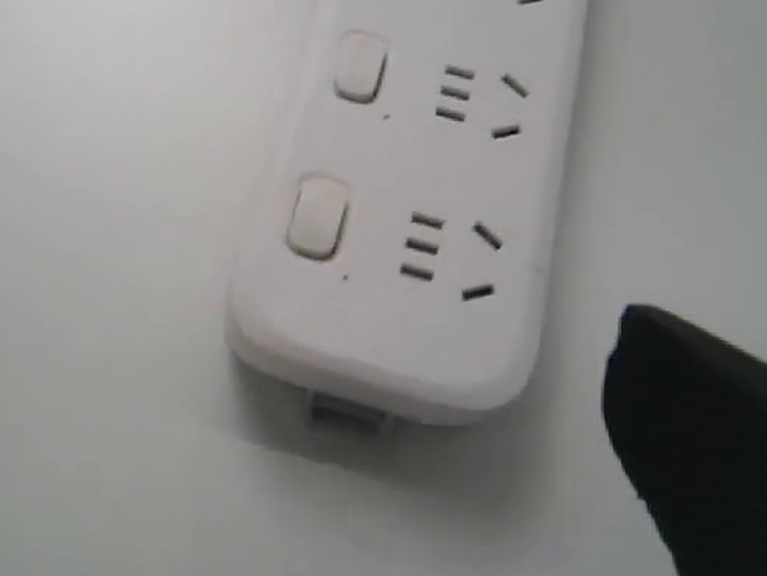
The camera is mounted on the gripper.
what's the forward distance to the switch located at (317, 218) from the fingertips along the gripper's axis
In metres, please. 0.054 m
